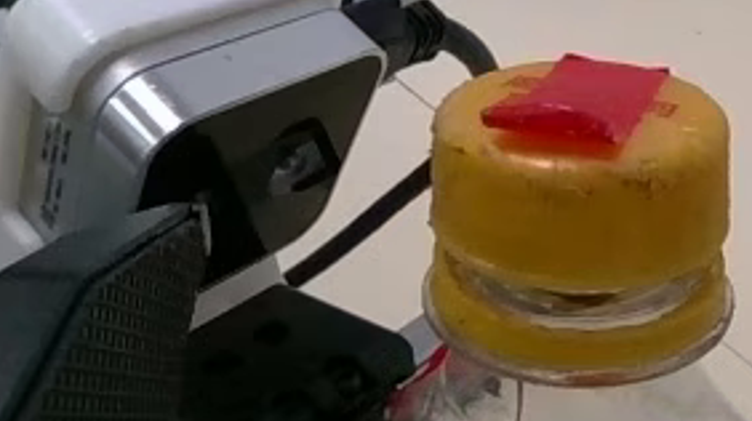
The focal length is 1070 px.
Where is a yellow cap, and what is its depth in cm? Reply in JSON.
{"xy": [534, 214], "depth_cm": 8.8}
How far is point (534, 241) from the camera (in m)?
0.09
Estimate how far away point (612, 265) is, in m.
0.09
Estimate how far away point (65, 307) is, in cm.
7.3
